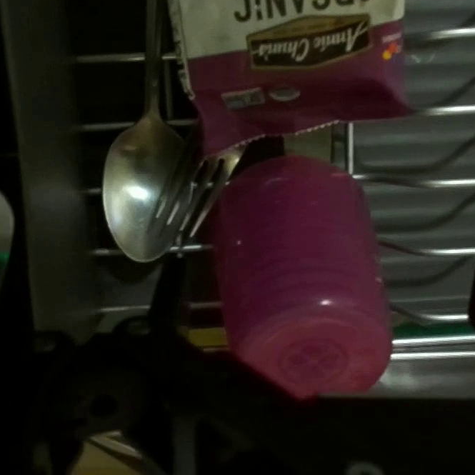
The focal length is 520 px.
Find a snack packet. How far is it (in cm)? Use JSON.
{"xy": [288, 23], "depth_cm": 19.2}
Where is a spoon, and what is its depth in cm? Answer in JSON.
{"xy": [145, 151], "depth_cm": 23.8}
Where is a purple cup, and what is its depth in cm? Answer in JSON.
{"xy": [307, 323], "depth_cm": 17.3}
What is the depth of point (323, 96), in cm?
20.0
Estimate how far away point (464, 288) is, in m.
0.289
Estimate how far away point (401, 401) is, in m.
0.095
